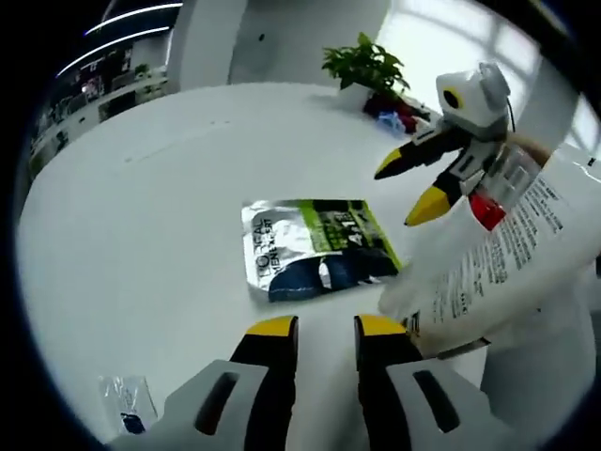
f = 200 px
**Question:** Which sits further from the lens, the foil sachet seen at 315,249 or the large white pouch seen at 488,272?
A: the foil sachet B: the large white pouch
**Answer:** A

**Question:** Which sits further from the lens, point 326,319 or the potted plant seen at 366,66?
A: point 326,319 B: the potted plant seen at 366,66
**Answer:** B

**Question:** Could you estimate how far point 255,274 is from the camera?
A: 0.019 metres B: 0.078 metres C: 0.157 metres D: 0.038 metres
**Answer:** C

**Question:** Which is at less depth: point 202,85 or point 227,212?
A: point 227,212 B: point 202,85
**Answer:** A

